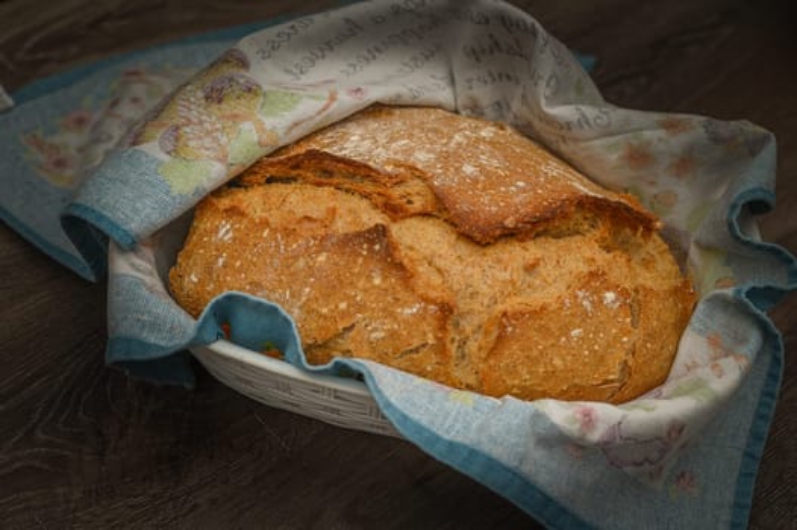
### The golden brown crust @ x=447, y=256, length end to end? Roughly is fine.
25 cm

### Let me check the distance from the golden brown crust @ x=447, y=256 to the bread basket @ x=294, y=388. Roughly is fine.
10 cm

